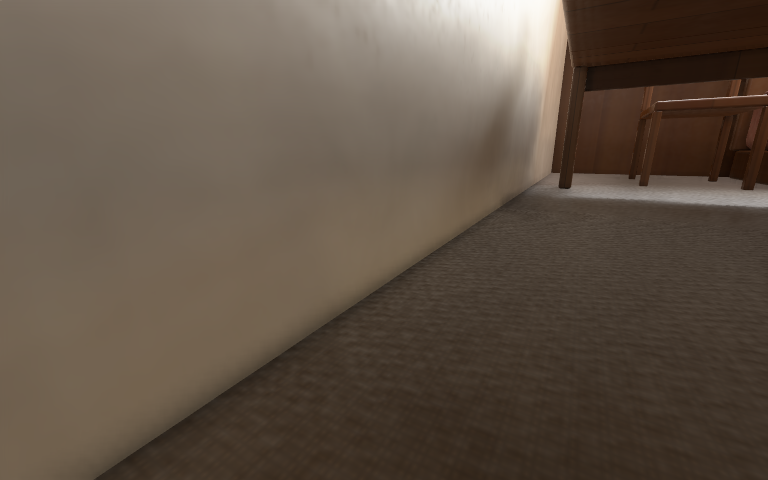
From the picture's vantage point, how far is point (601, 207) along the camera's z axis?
1374mm

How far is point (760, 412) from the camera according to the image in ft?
0.979

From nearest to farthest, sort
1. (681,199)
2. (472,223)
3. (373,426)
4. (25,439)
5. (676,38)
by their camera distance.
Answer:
(25,439) < (373,426) < (472,223) < (676,38) < (681,199)

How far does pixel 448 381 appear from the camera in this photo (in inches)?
13.41

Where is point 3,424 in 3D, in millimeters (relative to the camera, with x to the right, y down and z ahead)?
(-225, 109, 197)

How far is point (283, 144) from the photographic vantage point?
1.156 feet

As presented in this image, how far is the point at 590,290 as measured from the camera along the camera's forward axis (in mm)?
560

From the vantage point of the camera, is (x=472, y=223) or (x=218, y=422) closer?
(x=218, y=422)

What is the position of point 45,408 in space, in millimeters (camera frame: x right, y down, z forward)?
(-216, 108, 212)

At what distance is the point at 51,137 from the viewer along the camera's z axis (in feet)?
0.653

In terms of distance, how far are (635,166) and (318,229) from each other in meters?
3.130

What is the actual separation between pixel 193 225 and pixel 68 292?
0.298ft

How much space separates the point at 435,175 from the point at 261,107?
47.1cm

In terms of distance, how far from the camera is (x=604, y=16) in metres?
1.184

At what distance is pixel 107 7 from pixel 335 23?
246 millimetres

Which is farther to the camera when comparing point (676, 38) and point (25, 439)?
point (676, 38)

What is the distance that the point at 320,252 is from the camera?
42.7 cm

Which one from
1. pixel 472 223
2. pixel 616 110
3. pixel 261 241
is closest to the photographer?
pixel 261 241

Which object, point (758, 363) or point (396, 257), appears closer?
point (758, 363)

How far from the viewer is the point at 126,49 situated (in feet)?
0.738

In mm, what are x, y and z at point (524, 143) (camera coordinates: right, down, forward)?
(740, -508, 1748)

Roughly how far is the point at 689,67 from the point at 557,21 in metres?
0.982

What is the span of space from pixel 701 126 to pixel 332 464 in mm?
4009
